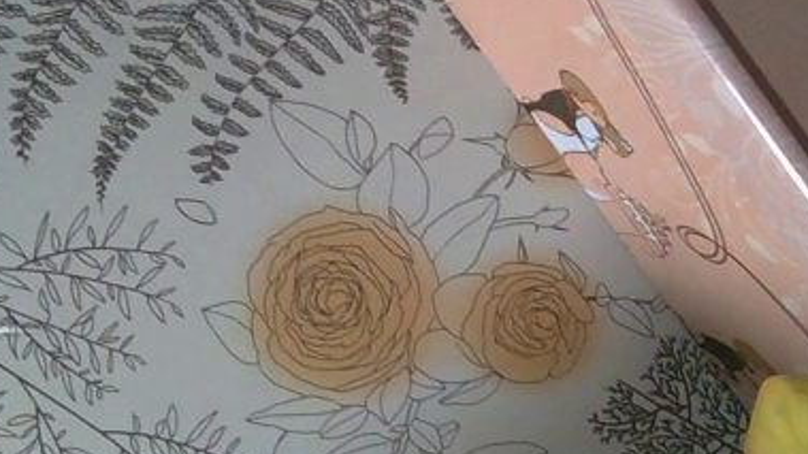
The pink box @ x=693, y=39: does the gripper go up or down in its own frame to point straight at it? up
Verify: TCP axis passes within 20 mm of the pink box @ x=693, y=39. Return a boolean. false
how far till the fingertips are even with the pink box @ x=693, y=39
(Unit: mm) about 23 mm
